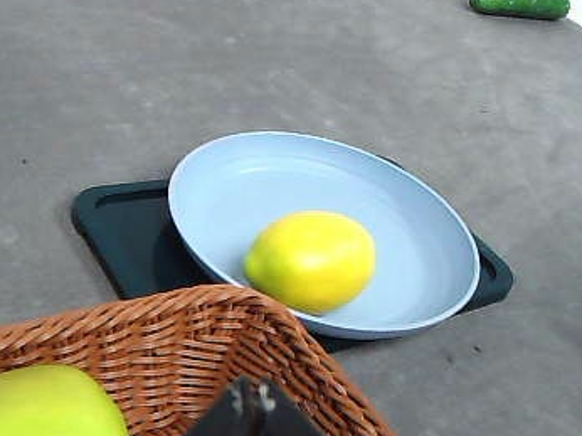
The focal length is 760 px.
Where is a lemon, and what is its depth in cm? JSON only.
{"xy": [313, 258], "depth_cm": 41.0}
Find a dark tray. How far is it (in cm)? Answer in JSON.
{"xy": [123, 219], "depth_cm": 48.3}
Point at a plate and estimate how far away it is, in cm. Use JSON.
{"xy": [246, 180], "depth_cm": 53.7}
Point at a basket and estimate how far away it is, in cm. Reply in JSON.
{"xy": [164, 354], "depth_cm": 35.0}
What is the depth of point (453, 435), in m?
0.413
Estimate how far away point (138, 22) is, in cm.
72.3
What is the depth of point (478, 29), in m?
0.954
